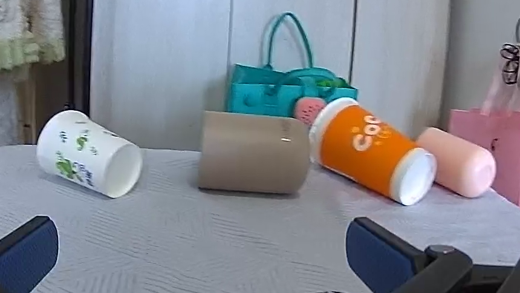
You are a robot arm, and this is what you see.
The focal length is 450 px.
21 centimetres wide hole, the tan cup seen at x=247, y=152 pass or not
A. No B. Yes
B.
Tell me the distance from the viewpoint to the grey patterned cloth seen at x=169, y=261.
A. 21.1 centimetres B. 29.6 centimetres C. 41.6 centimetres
B.
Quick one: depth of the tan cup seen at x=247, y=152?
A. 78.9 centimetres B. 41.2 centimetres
B.
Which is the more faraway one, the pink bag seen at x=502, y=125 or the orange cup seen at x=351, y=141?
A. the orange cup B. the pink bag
B.
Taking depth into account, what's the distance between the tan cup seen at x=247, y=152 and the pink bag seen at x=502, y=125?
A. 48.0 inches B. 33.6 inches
B.
